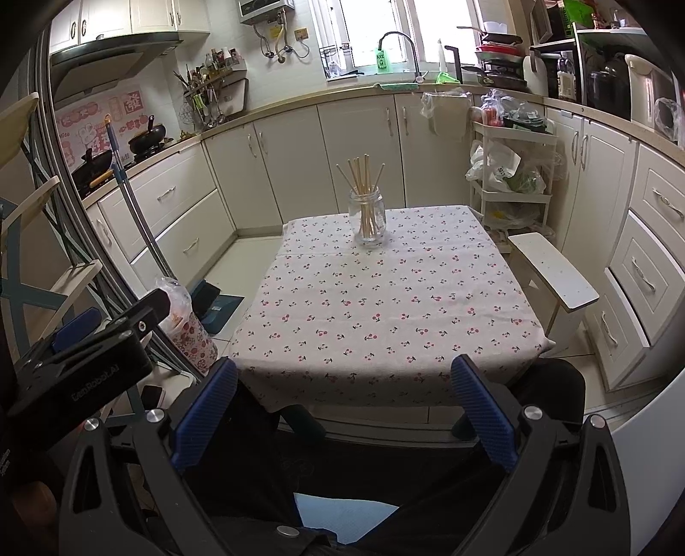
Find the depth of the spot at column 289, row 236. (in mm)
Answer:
696mm
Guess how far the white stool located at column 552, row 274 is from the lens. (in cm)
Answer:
64.2cm
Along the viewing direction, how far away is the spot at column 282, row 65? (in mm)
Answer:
1306mm
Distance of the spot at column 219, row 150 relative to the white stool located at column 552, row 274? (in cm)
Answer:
174.0cm
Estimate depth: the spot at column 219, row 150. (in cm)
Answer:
130.1cm
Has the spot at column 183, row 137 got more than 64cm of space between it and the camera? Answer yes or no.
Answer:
yes
